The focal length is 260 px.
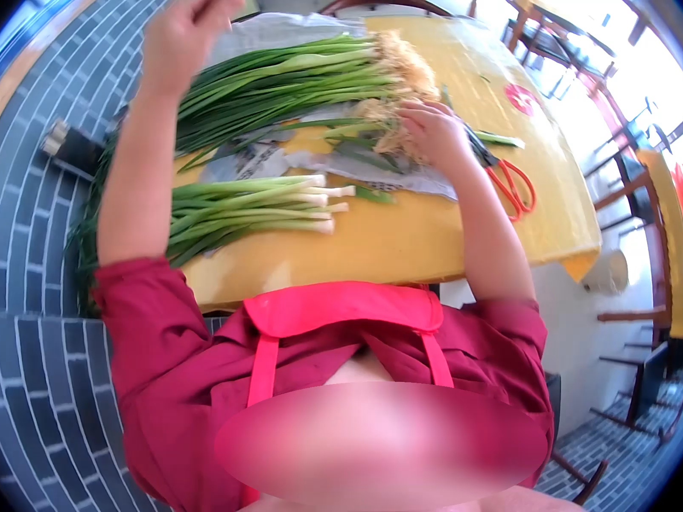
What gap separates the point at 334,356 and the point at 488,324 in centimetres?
19.1

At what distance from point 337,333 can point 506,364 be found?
0.19m

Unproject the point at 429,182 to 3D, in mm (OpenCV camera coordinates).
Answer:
(135, -112, 373)

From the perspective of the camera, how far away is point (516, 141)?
14.05 inches

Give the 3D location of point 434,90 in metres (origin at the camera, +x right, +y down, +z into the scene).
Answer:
(0.172, -0.298, 0.383)

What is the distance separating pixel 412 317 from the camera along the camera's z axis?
10.19 inches

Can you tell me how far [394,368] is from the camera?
0.688 feet

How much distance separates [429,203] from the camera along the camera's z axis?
1.227ft

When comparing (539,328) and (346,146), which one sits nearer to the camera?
(539,328)

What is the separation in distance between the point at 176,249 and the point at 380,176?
35.4cm

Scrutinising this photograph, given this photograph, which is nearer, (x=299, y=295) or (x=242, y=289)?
(x=299, y=295)

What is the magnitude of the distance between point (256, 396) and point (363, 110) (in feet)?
1.41

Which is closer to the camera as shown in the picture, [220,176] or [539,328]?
[539,328]

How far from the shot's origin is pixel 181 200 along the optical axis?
0.36 meters

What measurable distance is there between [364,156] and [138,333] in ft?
1.27

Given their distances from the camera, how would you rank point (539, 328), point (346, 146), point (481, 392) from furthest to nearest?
point (346, 146), point (539, 328), point (481, 392)

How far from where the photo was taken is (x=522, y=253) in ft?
0.94

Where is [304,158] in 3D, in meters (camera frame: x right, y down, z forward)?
(-0.057, -0.152, 0.388)

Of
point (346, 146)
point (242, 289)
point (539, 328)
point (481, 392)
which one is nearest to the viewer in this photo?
point (481, 392)

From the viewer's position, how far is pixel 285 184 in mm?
351

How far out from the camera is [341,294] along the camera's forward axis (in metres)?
0.28

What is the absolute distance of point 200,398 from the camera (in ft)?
0.50

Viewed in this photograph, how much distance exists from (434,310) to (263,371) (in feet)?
0.63
